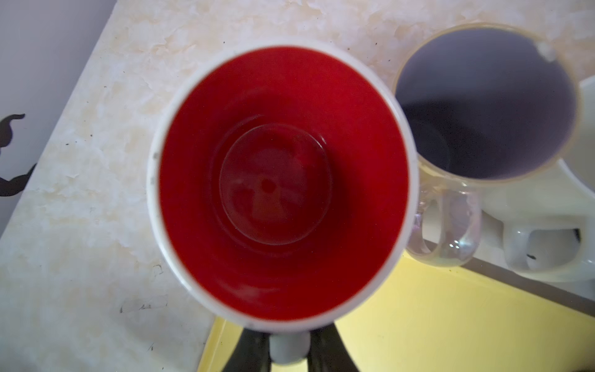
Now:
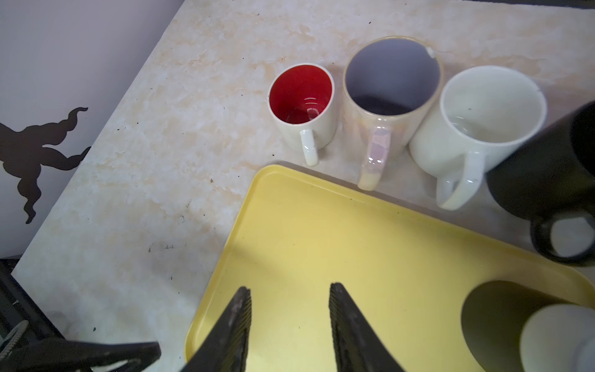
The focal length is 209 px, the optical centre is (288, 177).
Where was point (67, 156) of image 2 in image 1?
[8, 179]
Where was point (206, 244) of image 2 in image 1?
[194, 304]
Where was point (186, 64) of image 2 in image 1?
[148, 51]
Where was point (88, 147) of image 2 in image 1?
[34, 165]
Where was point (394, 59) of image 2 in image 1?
[478, 61]
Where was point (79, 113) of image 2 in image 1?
[13, 123]
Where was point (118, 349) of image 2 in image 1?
moved
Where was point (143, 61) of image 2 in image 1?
[94, 45]
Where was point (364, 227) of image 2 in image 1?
[403, 289]
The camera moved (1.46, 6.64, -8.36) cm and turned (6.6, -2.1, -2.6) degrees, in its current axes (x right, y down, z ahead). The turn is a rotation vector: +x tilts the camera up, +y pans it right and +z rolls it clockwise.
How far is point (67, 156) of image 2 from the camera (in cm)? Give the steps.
In image 1: (8, 179)
Lens distortion: small
With the camera's turn undone = (8, 179) rotated by (-6.6, 2.1, 2.6) degrees = (27, 190)
Shift in x = 27 - 67 = -40 px
Pixels from centre = 27 - 288 = -261 px
Depth = (focal length * move right - pixels from centre * move ahead) / shift = (209 * 1.46 - (-261) * (-8.36)) / (-40) = (305.14 - 2181.96) / (-40) = -1876.82 / (-40) = 46.9 cm
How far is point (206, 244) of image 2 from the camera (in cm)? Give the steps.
In image 1: (194, 304)
Lens distortion: small, but non-square pixels can throw off triangulation
Estimated depth ~ 31.2 cm
